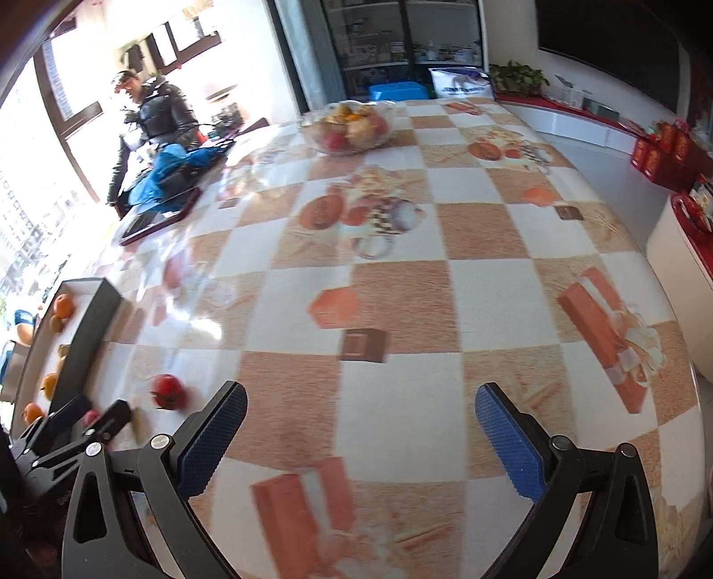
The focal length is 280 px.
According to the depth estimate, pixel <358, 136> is 26.6 centimetres from the camera.
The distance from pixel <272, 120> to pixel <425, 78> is 95.4 centimetres.
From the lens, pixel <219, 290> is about 19.6 centimetres away.
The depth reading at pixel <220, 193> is 30.6 centimetres.
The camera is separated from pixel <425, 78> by 122.3 centimetres.
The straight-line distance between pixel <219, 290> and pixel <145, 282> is 12.6 centimetres.
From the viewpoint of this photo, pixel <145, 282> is 23.1 centimetres away.
